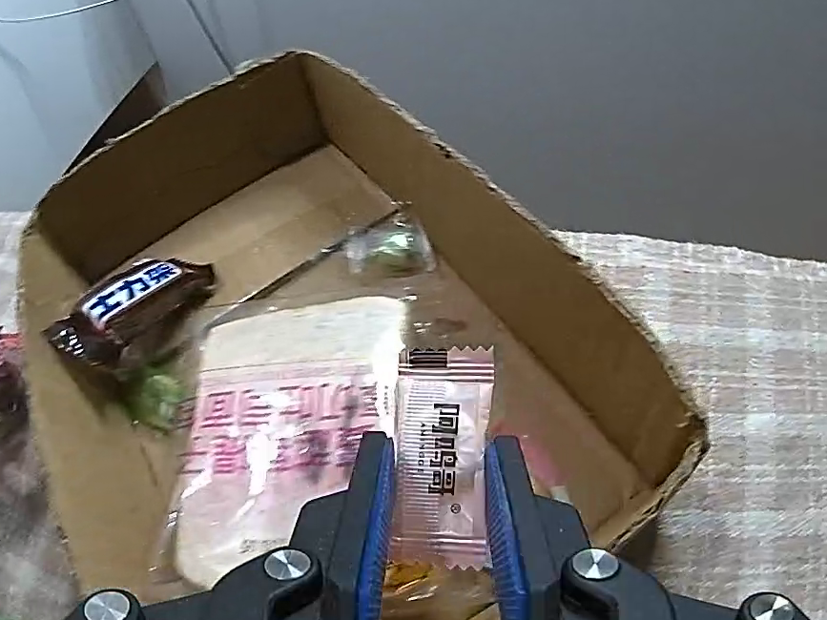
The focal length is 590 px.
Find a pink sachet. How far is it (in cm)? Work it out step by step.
Position in the image: (446, 386)
Edge pixels: (439, 562), (446, 350)
Apparent size = √((446 - 439)² + (562 - 350)²) = 212 px
Real size ≈ 4.7 cm
Distance = focal length × real size / apparent size = 590 × 4.7 / 212 = 13.1 cm
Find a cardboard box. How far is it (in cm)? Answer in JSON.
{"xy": [282, 158], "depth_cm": 30.7}
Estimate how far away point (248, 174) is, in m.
0.301
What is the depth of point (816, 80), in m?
0.498
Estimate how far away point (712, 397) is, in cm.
20.4
